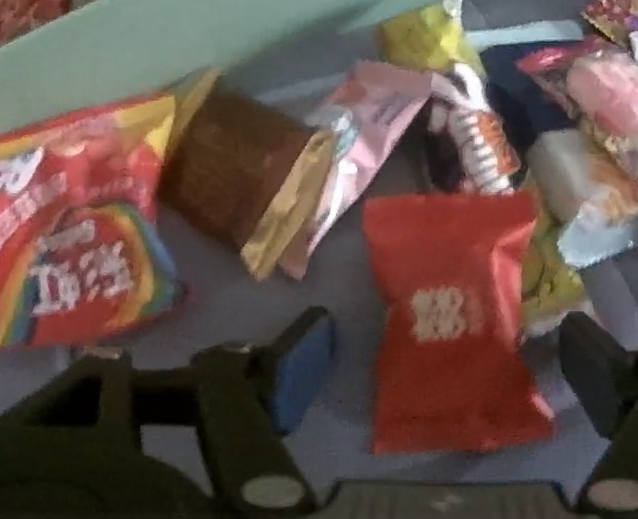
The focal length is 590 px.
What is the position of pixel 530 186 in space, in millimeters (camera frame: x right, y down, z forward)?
(64, -22, 170)

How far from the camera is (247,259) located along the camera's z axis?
0.575 ft

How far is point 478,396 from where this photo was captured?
0.484 ft

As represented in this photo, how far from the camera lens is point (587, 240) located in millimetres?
165

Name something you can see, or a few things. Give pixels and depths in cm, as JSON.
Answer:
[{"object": "red packet", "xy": [451, 328], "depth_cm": 15.2}]

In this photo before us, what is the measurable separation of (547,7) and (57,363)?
0.753 feet

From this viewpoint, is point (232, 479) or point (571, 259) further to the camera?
point (571, 259)

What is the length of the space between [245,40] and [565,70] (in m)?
0.112

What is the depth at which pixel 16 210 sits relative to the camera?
0.564 ft

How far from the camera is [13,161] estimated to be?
174mm

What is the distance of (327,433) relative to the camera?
164 millimetres

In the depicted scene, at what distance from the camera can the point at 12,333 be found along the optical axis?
6.75 inches

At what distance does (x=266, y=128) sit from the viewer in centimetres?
18.2

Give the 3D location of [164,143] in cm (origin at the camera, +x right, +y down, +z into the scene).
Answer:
(-5.2, -3.6, 18.8)

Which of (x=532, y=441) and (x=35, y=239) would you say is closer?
(x=532, y=441)

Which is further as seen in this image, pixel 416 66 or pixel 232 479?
pixel 416 66

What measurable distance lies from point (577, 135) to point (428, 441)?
105 millimetres

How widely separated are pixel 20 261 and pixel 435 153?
0.454 ft
